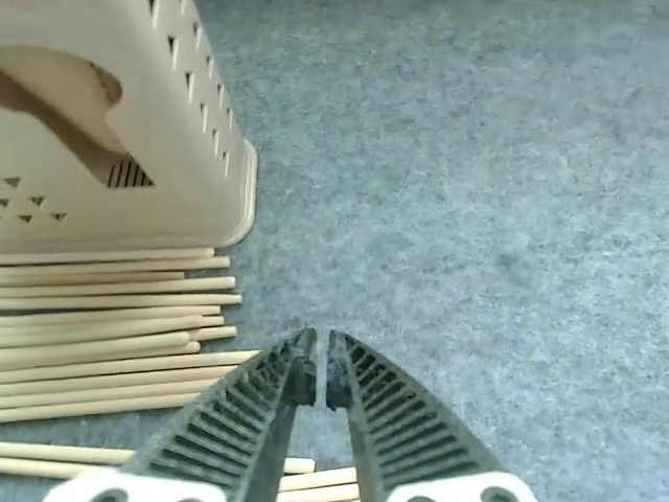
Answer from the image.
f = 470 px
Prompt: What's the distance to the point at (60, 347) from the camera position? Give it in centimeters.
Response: Estimated at 22.1 centimeters.

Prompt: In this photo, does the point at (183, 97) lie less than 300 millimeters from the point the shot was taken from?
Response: Yes.

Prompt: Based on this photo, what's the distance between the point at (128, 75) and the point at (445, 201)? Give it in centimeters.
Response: It's about 16.4 centimeters.

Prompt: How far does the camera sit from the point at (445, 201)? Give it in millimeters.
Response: Roughly 253 millimeters.

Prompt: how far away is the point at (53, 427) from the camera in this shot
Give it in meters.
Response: Roughly 0.211 meters from the viewpoint.

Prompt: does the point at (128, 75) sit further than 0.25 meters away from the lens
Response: No.

